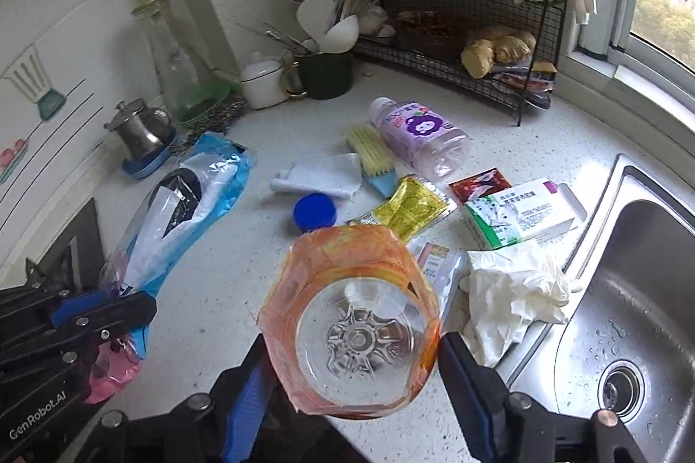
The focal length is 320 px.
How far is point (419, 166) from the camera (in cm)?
33.1
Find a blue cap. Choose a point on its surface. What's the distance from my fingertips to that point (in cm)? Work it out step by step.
Where the fingertips would meet: at (361, 342), depth ≈ 12.9 cm
Blue cap: at (315, 210), depth ≈ 32.1 cm
Ahead = object depth - fingertip depth = 32.1 - 12.9 = 19.2 cm
Right of the fingertips ≈ -4.6 cm
Down from the fingertips ≈ -8.3 cm
Total distance = √(ahead² + right² + down²) = √(19.2² + (-4.6)² + (-8.3)²) = 21.4 cm
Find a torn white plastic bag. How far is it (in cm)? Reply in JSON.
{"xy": [517, 285], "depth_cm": 22.5}
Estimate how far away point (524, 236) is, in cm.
26.8
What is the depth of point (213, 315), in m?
0.297
